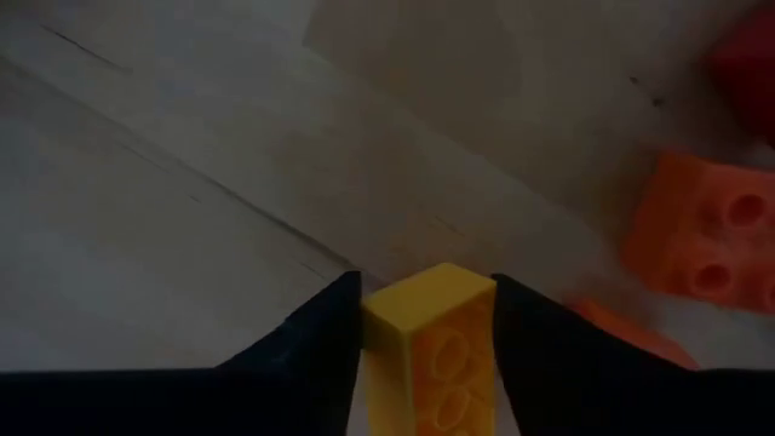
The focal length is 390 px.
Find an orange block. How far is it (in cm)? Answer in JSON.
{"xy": [709, 236], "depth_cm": 8.4}
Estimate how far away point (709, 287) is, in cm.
8.7
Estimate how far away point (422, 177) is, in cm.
10.7
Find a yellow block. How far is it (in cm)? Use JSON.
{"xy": [430, 327], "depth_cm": 8.5}
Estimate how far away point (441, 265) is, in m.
0.107
